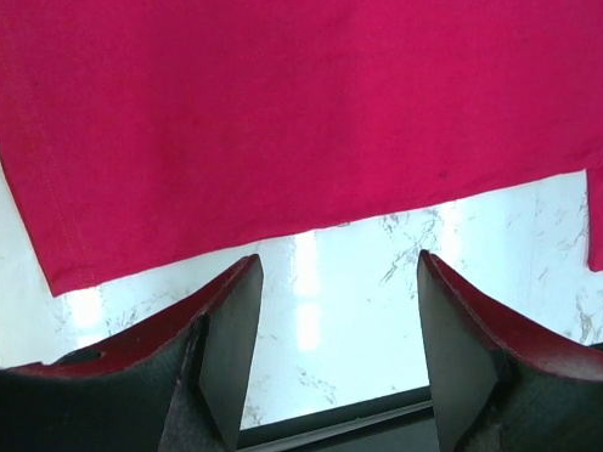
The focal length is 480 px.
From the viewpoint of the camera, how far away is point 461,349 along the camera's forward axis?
9.2 centimetres

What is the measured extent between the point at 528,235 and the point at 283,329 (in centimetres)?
21.0

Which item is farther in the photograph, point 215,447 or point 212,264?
point 212,264

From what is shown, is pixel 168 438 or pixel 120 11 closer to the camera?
pixel 168 438

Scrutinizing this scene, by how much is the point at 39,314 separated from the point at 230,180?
0.421 ft

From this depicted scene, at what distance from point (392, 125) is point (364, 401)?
0.205m

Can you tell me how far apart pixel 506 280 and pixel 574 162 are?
4.40 inches

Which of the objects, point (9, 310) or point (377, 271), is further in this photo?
point (377, 271)

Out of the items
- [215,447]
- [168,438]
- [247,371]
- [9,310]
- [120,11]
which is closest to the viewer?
[168,438]

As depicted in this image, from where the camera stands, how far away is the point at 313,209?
31.1 centimetres

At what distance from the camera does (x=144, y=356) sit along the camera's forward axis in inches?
2.97

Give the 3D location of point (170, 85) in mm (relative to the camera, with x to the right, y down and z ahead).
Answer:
(-72, -78, 269)

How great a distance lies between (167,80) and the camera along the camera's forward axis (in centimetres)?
26.7

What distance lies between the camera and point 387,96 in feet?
1.009

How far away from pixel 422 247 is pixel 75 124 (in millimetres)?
235

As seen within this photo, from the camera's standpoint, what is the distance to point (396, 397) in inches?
14.54

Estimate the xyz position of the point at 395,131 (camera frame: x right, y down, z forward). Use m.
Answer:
(0.064, -0.064, 0.315)

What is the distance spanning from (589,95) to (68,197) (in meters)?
0.377

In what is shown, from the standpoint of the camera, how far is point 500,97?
0.333m

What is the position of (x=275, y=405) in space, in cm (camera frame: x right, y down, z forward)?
(-1.7, 12.4, 33.7)

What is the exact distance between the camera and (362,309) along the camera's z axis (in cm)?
34.1

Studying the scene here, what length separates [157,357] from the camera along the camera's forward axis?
7.4 centimetres

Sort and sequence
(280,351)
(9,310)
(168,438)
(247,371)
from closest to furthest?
(168,438)
(247,371)
(9,310)
(280,351)
